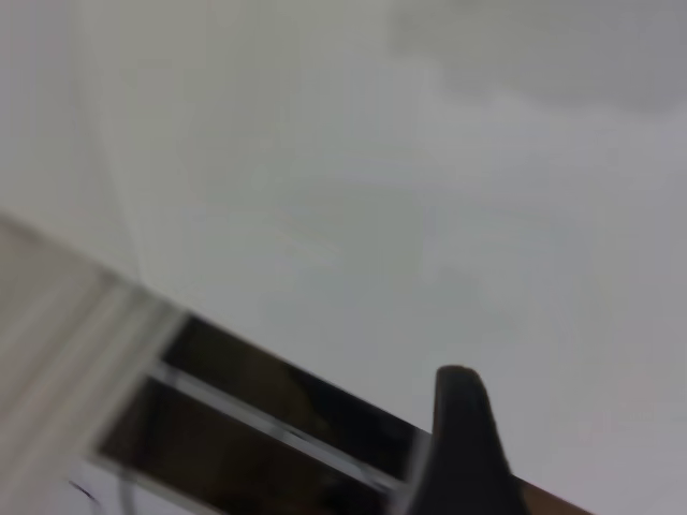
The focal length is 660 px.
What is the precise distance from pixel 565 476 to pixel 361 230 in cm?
24.7

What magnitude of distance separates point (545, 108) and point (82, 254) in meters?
0.349

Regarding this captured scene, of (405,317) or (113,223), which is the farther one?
(113,223)

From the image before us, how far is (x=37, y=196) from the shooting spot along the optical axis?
1.551 feet

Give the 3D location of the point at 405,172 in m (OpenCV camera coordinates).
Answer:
(0.031, -0.053, 0.370)

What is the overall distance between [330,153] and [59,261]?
1.049 ft

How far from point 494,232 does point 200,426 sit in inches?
47.17

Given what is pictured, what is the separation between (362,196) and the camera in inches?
15.30

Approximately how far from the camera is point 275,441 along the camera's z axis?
151.6cm

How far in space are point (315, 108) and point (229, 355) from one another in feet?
3.707

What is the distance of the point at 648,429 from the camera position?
0.124 m

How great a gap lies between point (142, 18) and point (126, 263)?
0.189 m

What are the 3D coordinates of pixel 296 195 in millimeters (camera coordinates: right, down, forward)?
(-33, -43, 402)

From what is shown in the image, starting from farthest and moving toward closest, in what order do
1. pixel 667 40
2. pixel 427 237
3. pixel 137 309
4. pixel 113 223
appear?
pixel 137 309
pixel 113 223
pixel 427 237
pixel 667 40

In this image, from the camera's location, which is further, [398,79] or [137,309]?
[137,309]

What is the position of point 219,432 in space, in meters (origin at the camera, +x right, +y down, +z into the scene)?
(-0.290, 0.371, 1.457)

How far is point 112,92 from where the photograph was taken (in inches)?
15.69

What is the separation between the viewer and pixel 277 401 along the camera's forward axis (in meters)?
1.455

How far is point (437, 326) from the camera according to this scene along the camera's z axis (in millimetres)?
433

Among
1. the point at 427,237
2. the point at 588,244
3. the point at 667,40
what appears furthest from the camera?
the point at 427,237

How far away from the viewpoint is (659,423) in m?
0.120

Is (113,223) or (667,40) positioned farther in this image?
(113,223)

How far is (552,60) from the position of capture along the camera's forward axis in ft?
1.024
